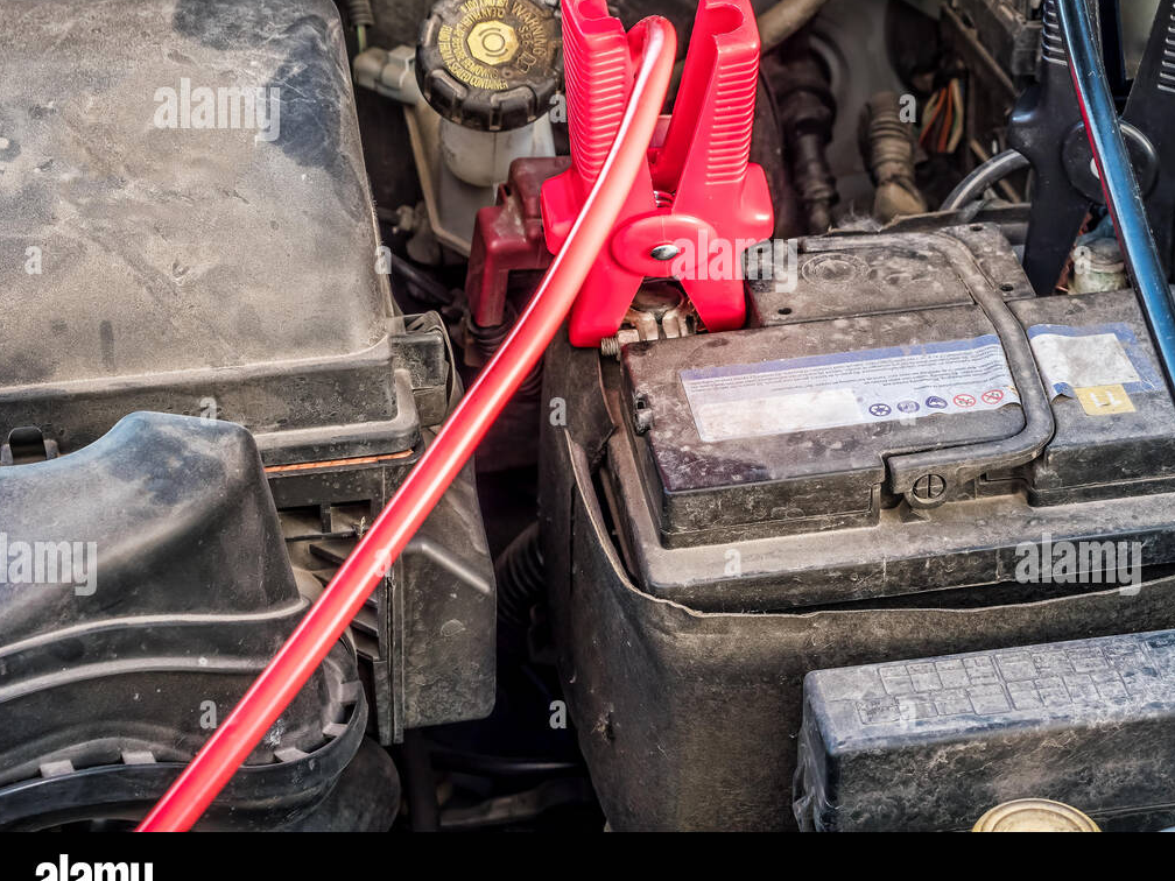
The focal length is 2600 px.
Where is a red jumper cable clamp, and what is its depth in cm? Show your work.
Position in the image: (677, 168)
Edges: (698, 1), (708, 329)
Span in the image = sqrt((708 - 698)**2 + (329 - 1)**2) = 328 px
Physical span ~ 12.4 cm
Depth = focal length * physical span / span in the image = 2600 * 12.4 / 328 = 98.3 cm
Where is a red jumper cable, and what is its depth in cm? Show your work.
Position in the image: (459, 430)
Edges: (180, 830), (702, 12)
Span in the image = sqrt((702 - 180)**2 + (830 - 12)**2) = 970 px
Physical span ~ 33.3 cm
Depth = focal length * physical span / span in the image = 2600 * 33.3 / 970 = 89.3 cm
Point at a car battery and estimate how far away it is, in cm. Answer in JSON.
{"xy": [915, 436], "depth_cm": 93.9}
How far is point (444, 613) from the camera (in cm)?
96.6
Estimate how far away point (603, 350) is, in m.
1.003
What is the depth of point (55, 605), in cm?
83.4
